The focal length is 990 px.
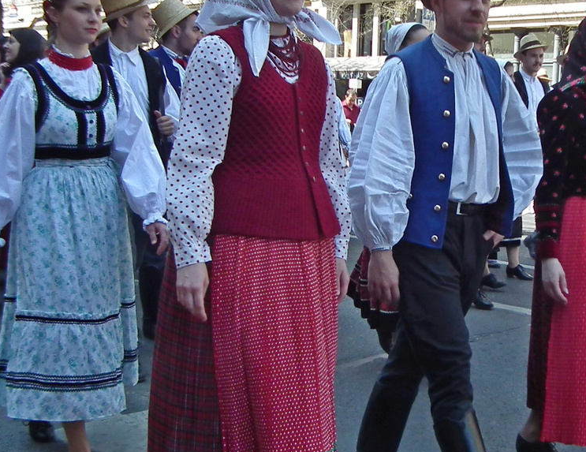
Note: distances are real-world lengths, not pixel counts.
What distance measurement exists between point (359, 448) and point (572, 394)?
84 cm

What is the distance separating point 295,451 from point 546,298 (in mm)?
1478

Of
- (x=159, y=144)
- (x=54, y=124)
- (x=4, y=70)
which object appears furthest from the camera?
(x=4, y=70)

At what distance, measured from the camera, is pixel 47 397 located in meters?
3.93

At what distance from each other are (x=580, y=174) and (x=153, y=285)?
3.22 metres

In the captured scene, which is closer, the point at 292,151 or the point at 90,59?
the point at 292,151

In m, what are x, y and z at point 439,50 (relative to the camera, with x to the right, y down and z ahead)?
(0.51, -0.61, 3.40)

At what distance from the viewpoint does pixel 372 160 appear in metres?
3.26

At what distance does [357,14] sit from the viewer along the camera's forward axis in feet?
93.8

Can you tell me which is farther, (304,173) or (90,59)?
(90,59)

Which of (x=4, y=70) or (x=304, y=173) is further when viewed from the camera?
(x=4, y=70)

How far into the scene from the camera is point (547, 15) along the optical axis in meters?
23.4

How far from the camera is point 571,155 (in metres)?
3.79

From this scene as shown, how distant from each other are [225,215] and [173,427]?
69 cm

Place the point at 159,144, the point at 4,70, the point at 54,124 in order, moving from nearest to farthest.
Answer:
the point at 54,124
the point at 159,144
the point at 4,70

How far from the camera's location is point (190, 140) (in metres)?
2.85

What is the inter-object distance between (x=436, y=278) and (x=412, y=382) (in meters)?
0.51

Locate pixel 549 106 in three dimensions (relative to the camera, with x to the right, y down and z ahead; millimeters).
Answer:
(1011, -473, 3868)

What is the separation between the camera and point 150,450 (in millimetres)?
3195

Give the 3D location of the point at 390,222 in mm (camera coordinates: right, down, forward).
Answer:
(315, -13, 3193)

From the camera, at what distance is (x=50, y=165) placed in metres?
4.03

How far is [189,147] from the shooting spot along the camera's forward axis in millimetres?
2847

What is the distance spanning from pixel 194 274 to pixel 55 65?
1.62m
